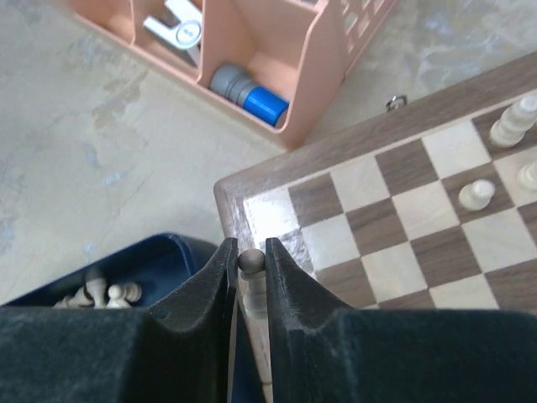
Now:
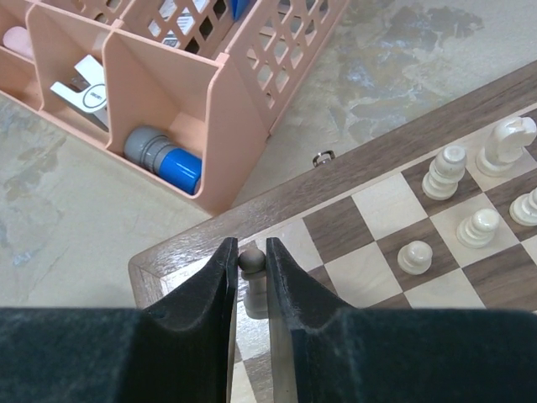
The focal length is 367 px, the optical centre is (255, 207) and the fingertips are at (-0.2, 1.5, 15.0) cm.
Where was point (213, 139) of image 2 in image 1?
[303, 80]
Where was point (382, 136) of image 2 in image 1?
[456, 85]
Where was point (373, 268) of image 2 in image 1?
[435, 203]
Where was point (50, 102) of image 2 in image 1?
[140, 36]
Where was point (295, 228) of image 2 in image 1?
[367, 164]
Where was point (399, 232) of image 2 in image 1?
[463, 173]
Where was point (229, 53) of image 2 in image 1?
[328, 1]
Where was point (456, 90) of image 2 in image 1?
[535, 42]
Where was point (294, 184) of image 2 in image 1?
[368, 126]
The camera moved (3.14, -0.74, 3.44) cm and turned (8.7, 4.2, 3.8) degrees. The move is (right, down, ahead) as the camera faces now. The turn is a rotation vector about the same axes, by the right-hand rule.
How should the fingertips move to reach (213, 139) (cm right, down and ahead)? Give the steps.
In image 1: (303, 80)
Lens distortion: small
With the camera's turn undone = (303, 80) rotated by (-8.7, -4.2, -3.8) degrees = (268, 138)
Parallax in x = 268 - 213 = 55 px
Pixels from centre = 268 - 255 = 13 px
Depth = (focal length * move right - pixels from centre * move ahead) / parallax = (367 * 3.14 - 13 * 3.44) / 55 = (1152.38 - 44.72) / 55 = 1107.66 / 55 = 20.1 cm
Right of the camera = (x - centre x) * depth / focal length = (213 - 255) * 20.1 / 367 = -2.3 cm
Down from the camera = (y - centre y) * depth / focal length = (139 - 207) * 20.1 / 367 = -3.7 cm
Offset = (right, down, depth) - fingertips = (-2.3, -3.7, 20.1) - (-0.2, 1.5, 15.0) = (-2.1, -5.2, 5.1) cm
Between the fingers? no
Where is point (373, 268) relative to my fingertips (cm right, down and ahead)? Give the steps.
In image 1: (435, 203)
Lens distortion: small
With the camera's turn undone = (435, 203) rotated by (-8.7, -4.2, -3.8) degrees = (405, 247)
Parallax in x = 405 - 373 = 32 px
Pixels from centre = 405 - 255 = 150 px
Depth = (focal length * move right - pixels from centre * move ahead) / parallax = (367 * 3.14 - 150 * 3.44) / 32 = (1152.38 - 516) / 32 = 636.38 / 32 = 19.9 cm
Right of the camera = (x - centre x) * depth / focal length = (373 - 255) * 19.9 / 367 = 6.4 cm
Down from the camera = (y - centre y) * depth / focal length = (268 - 207) * 19.9 / 367 = 3.3 cm
Offset = (right, down, depth) - fingertips = (6.4, 3.3, 19.9) - (-0.2, 1.5, 15.0) = (6.6, 1.8, 4.9) cm
Between the fingers? no
